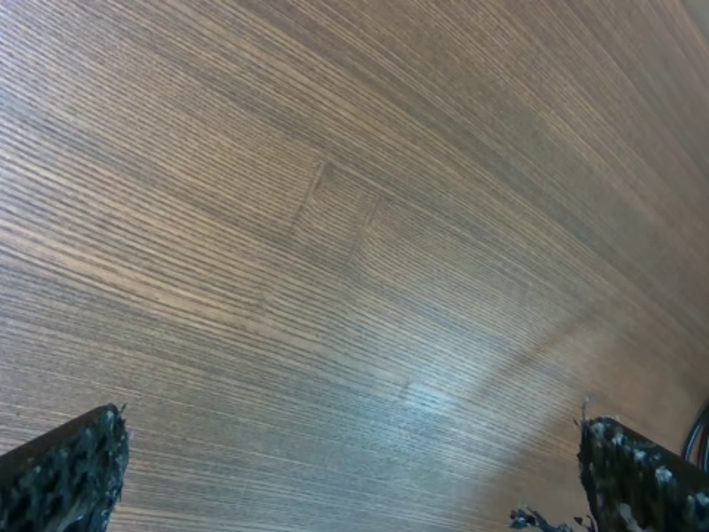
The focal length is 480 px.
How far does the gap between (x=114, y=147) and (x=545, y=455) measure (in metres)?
0.339

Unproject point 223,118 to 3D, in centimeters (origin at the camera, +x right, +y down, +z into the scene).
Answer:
(-6.0, -6.7, 22.0)

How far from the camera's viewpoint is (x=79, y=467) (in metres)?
0.080

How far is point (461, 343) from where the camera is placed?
299mm

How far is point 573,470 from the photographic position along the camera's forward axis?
366mm

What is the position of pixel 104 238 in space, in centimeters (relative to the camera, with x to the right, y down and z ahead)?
(-10.4, -1.1, 19.9)

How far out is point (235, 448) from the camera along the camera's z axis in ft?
0.765

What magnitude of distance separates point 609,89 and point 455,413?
263mm

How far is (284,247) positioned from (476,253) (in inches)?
5.00

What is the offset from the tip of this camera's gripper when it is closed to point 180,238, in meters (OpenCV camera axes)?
(-0.078, -0.046, 0.119)

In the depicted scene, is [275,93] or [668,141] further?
[668,141]

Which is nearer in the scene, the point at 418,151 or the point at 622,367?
the point at 418,151

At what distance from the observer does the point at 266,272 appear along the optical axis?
0.769ft

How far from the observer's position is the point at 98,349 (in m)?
0.201

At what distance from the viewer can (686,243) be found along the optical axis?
42.0 cm

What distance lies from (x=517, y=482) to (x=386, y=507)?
112 mm

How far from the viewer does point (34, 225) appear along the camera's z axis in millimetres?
187

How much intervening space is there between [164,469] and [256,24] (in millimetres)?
209

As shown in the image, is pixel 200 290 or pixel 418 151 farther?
pixel 418 151

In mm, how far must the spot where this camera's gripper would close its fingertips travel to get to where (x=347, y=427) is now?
177

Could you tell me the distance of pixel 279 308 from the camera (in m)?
0.239

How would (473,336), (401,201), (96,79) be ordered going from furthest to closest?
1. (473,336)
2. (401,201)
3. (96,79)

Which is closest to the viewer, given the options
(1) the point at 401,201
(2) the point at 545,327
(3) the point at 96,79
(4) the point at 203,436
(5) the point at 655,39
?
(3) the point at 96,79

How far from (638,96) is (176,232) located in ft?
1.183

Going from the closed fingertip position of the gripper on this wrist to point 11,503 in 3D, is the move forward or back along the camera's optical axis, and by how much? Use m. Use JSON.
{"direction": "back", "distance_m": 0.030}

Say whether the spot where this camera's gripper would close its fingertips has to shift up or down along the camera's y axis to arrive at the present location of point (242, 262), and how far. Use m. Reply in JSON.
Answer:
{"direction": "up", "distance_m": 0.036}

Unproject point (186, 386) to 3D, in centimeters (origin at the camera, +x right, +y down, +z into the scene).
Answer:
(-7.7, 5.5, 22.0)
